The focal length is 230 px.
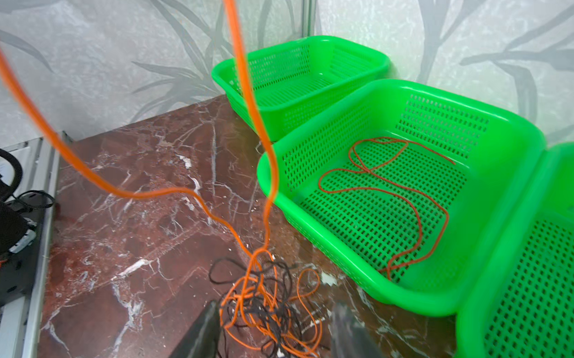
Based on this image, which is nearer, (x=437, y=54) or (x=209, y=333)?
(x=209, y=333)

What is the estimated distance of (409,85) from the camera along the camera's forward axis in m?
0.458

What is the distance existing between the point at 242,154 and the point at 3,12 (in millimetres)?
511

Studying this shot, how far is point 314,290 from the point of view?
300mm

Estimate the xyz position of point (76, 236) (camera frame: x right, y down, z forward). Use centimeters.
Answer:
(-33.9, 8.7, 35.0)

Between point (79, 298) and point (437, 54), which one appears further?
point (437, 54)

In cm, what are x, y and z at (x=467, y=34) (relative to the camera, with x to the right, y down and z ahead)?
(32.0, -24.2, 43.5)

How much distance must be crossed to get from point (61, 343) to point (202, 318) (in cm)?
32.4

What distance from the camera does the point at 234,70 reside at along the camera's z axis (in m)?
0.578

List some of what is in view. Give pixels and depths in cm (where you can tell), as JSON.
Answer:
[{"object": "table", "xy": [151, 184], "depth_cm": 42.4}, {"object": "red cable", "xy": [381, 138]}]

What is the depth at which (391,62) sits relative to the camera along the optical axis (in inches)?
22.44

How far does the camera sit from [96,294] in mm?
293

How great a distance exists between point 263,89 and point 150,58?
29.7cm

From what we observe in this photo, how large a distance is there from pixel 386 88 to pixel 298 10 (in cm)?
42.7

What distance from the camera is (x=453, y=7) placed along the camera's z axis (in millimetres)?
436

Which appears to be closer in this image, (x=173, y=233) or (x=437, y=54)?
(x=173, y=233)

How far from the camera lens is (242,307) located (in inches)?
11.02

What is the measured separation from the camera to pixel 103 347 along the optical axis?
254 millimetres
